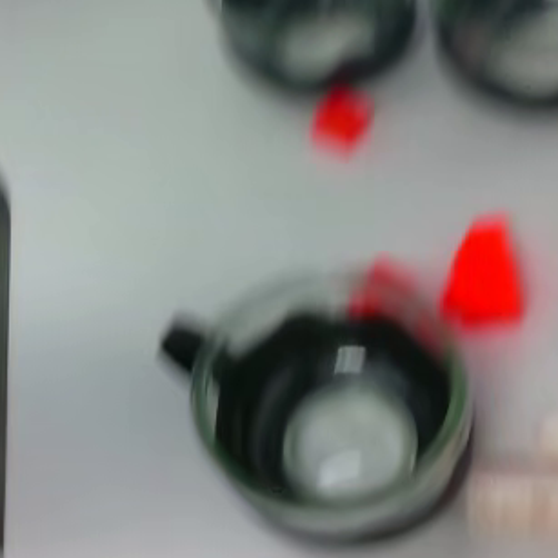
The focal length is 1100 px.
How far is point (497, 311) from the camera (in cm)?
34.8
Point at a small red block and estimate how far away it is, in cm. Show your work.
Position in the image: (342, 122)
Edges: (333, 148), (352, 91)
Apparent span = √((352 - 333)² + (148 - 91)²) = 60 px
Actual span ≈ 2.4 cm
Depth = focal length · actual span / apparent span = 1100 · 2.4 / 60 = 44.0 cm
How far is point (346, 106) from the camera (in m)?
0.42
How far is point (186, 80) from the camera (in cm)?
46.0
